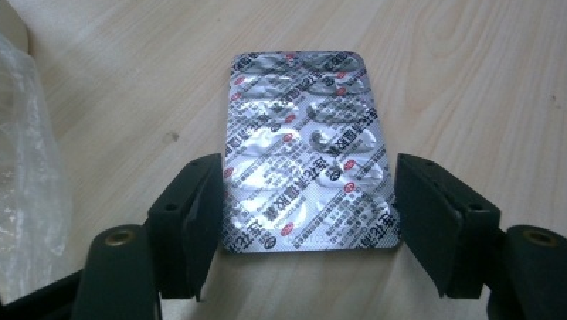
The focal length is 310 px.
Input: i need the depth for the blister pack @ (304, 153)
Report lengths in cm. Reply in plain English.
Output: The distance from the camera to the blister pack @ (304, 153) is 9.6 cm.
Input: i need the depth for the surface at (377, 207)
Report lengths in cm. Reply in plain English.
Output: The distance from the camera to the surface at (377, 207) is 9.0 cm.
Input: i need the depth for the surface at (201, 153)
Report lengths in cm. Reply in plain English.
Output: The distance from the camera to the surface at (201, 153) is 11.7 cm.
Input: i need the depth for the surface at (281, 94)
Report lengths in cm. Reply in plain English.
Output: The distance from the camera to the surface at (281, 94) is 10.8 cm.
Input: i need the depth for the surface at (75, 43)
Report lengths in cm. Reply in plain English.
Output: The distance from the camera to the surface at (75, 43) is 14.5 cm.
